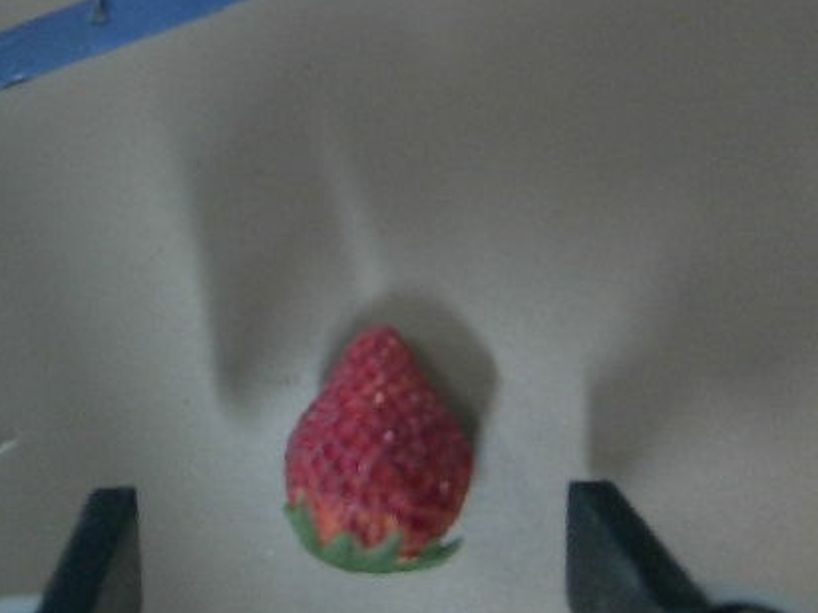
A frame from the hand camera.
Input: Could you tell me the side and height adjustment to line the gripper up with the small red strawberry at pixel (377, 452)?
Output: Right by 0.4 cm, up by 1.6 cm.
